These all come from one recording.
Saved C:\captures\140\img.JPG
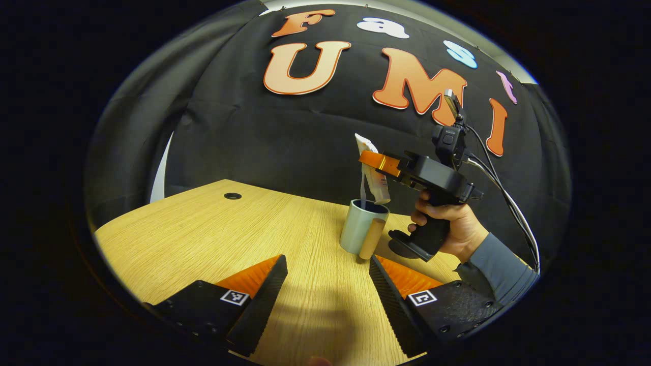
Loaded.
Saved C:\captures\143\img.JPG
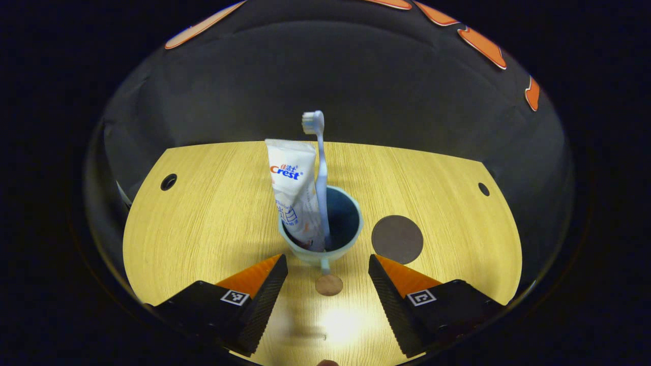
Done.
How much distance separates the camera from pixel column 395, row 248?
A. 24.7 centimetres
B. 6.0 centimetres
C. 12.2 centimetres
A
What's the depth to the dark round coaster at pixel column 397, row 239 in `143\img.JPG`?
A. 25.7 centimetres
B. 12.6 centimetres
A
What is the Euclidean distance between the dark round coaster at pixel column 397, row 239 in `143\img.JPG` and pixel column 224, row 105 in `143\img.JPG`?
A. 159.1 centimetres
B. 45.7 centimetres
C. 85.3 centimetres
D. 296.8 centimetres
B
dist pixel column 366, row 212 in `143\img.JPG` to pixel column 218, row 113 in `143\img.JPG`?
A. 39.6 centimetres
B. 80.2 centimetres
A
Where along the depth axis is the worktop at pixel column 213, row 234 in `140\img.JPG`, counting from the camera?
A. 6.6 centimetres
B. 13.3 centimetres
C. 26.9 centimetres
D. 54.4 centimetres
C
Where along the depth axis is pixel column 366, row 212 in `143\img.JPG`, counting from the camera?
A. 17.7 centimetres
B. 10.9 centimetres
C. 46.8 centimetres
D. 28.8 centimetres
D
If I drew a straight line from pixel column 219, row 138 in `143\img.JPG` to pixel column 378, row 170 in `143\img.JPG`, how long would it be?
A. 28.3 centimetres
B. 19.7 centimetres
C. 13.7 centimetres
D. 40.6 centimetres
D
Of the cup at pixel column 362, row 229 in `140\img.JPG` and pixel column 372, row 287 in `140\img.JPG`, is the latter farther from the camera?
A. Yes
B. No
B
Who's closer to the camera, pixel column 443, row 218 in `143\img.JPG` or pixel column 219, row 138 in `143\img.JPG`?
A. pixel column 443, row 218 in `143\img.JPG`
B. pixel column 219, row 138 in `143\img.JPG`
A
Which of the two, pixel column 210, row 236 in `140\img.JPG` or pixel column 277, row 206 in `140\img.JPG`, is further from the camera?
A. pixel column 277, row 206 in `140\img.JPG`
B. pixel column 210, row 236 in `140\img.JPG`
A
